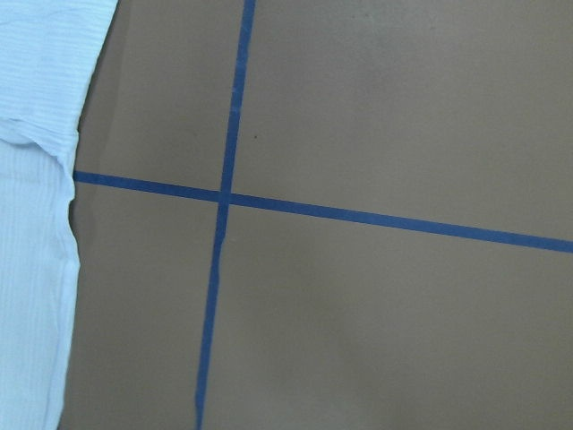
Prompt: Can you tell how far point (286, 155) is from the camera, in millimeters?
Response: 365mm

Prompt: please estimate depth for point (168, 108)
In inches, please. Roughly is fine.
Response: 15in

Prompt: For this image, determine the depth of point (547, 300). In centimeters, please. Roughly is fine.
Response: 36cm

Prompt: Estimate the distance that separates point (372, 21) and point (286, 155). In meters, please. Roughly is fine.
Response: 0.13m

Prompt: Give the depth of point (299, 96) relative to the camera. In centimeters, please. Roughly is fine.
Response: 36cm

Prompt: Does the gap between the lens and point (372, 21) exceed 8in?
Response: Yes

